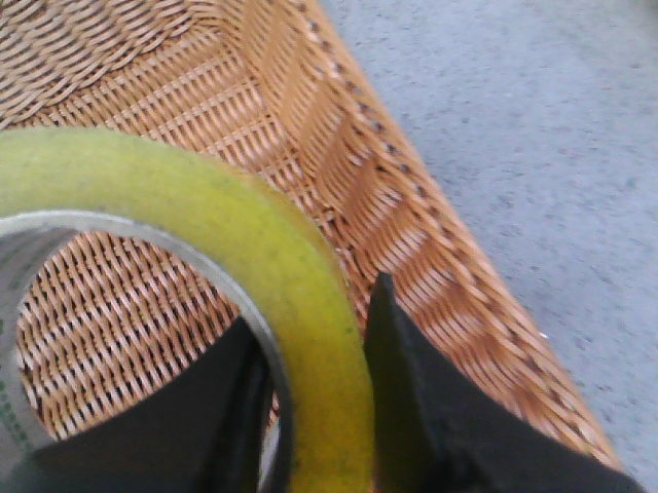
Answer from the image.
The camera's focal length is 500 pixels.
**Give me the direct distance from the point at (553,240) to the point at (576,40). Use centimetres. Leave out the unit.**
12.0

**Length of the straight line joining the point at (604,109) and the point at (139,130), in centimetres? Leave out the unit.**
25.7

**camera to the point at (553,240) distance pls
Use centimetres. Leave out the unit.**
26.4

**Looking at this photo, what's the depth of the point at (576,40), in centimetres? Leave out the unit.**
29.2

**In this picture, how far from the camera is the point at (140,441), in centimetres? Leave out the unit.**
6.4

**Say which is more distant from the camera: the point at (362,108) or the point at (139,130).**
point at (139,130)

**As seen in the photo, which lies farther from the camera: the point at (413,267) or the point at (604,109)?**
point at (604,109)

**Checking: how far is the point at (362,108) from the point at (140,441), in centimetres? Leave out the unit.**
17.8

